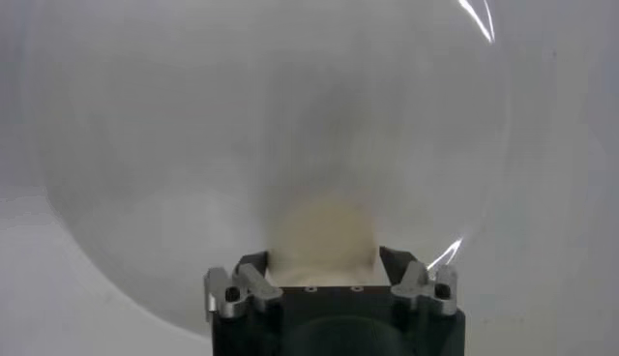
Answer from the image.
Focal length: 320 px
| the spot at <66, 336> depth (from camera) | 0.21 meters. |
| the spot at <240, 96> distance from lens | 0.21 meters. |
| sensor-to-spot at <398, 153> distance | 0.24 meters. |
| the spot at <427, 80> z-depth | 0.24 meters. |
